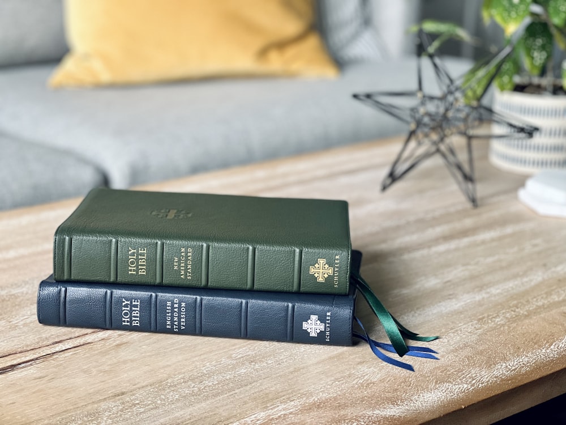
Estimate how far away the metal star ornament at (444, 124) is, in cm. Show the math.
Opposite edges: (510, 43), (381, 190)
True size ≈ 32.6 cm
Size in the image = √((510 - 381)² + (190 - 43)²) = 196 px
Focal length ≈ 670 px
Distance from the camera = focal length · true size / size in the image = 670 · 32.6 / 196 = 111.4 cm
